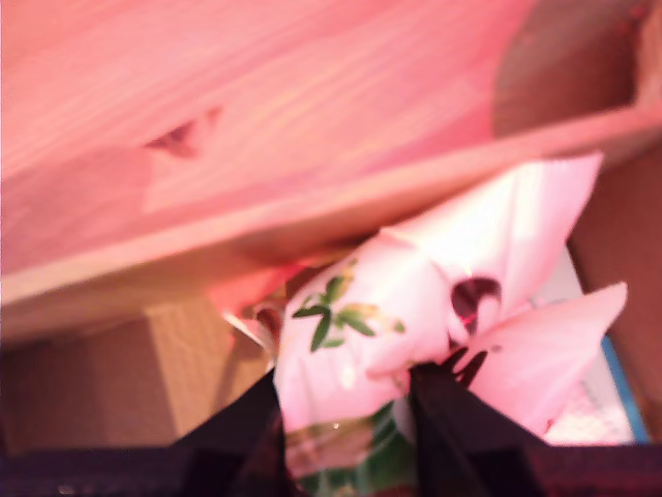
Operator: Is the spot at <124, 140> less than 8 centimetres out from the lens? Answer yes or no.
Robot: No.
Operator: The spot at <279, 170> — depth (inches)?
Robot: 6.2 inches.
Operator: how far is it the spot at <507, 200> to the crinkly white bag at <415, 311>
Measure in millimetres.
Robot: 32 millimetres.
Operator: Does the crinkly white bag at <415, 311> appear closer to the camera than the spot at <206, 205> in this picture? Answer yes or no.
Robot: Yes.
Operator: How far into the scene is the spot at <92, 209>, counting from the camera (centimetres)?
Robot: 15.0 centimetres.
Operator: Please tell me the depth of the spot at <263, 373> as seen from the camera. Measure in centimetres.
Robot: 14.6 centimetres.
